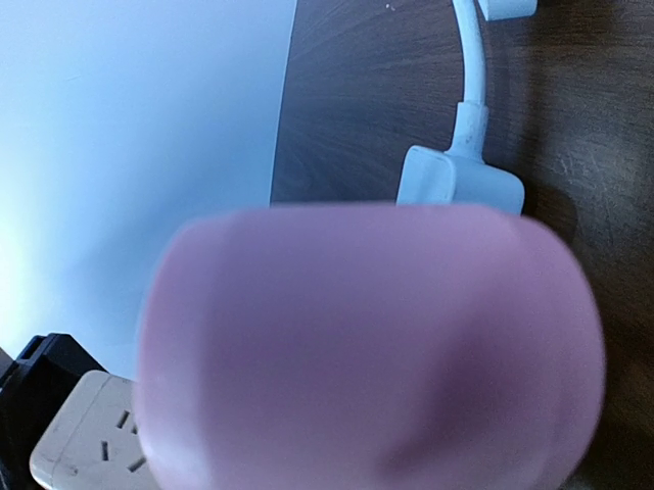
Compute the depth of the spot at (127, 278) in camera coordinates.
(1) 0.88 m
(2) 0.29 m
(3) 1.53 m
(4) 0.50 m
4
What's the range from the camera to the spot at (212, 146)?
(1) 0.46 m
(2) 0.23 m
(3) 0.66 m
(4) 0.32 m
1
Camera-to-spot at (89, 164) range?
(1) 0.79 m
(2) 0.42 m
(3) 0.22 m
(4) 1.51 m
2
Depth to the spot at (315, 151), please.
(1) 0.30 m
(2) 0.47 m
1
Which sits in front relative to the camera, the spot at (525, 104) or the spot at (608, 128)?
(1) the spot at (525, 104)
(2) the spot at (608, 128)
2
